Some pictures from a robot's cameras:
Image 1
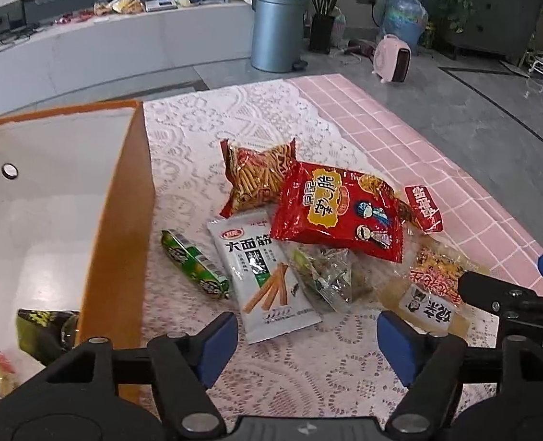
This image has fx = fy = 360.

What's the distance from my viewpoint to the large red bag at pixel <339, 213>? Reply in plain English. The camera sees the large red bag at pixel <339, 213> at a depth of 33.1 cm.
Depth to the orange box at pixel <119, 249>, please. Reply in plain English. Looking through the camera, the orange box at pixel <119, 249> is about 23.6 cm away.
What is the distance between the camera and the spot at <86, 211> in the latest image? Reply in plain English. The spot at <86, 211> in the latest image lies at roughly 36.3 cm from the camera.
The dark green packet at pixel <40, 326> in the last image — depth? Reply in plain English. The distance from the camera to the dark green packet at pixel <40, 326> in the last image comes out to 21.0 cm.
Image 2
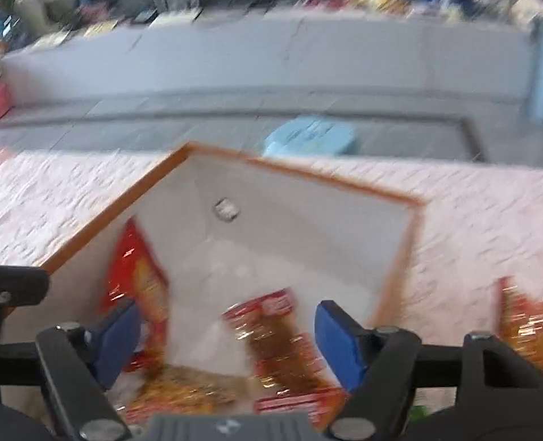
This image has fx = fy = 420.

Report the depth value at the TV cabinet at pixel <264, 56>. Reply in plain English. The TV cabinet at pixel <264, 56> is at a depth of 162.7 cm.
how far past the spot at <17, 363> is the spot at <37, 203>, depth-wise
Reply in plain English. Subtracting the depth of the spot at <17, 363> from that of the spot at <37, 203> gives 45.4 cm.
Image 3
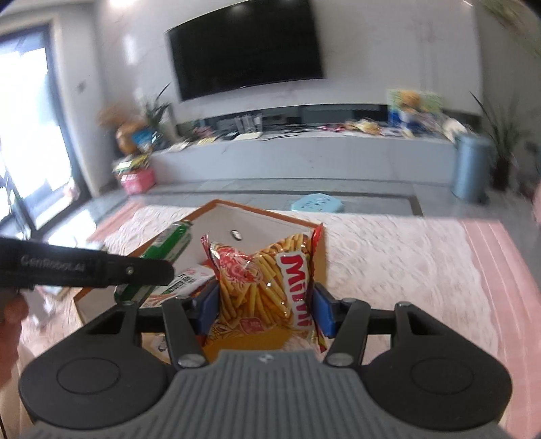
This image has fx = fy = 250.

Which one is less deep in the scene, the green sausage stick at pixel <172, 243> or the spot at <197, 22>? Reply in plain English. The nearer to the camera, of the green sausage stick at pixel <172, 243> and the spot at <197, 22>, is the green sausage stick at pixel <172, 243>.
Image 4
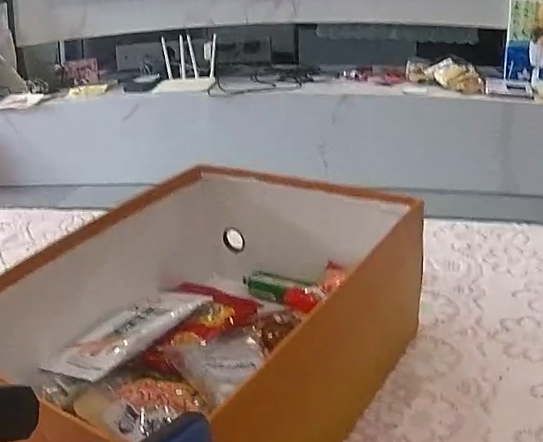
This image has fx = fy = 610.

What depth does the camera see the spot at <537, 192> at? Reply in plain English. The camera is separated from the spot at <537, 192> by 178.8 cm.
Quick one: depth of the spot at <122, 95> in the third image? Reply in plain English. The spot at <122, 95> in the third image lies at roughly 210.6 cm from the camera.
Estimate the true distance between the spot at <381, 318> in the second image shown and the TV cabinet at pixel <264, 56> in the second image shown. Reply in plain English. Measured in 3D, the distance from the spot at <381, 318> in the second image shown to the TV cabinet at pixel <264, 56> in the second image shown is 156.7 cm.
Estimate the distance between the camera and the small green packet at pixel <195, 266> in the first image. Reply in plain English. In camera coordinates, the small green packet at pixel <195, 266> in the first image has a depth of 30.5 cm.
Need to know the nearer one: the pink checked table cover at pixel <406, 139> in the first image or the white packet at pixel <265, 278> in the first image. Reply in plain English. For the pink checked table cover at pixel <406, 139> in the first image versus the white packet at pixel <265, 278> in the first image, closer to the camera is the white packet.
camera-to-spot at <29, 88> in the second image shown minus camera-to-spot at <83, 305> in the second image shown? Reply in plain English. The spot at <29, 88> in the second image shown is farther from the camera than the spot at <83, 305> in the second image shown by 154.8 cm.
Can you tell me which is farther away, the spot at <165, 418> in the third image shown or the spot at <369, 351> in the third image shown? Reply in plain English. Ranking the spot at <165, 418> in the third image shown and the spot at <369, 351> in the third image shown by depth, the farther comes out as the spot at <369, 351> in the third image shown.
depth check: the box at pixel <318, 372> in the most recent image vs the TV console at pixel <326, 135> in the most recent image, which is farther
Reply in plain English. Between the box at pixel <318, 372> in the most recent image and the TV console at pixel <326, 135> in the most recent image, the more distant from the lens is the TV console.
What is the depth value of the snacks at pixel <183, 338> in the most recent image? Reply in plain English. The snacks at pixel <183, 338> in the most recent image sits 45.2 cm from the camera.
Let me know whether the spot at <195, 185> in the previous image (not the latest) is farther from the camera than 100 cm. Yes.
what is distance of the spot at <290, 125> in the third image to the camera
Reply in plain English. The spot at <290, 125> in the third image is at a depth of 185.7 cm.
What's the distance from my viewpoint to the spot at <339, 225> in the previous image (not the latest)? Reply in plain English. Seen from the camera, the spot at <339, 225> in the previous image (not the latest) lies at a depth of 52.3 cm.
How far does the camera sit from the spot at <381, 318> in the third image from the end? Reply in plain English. The z-distance from the camera to the spot at <381, 318> in the third image from the end is 23.1 cm.
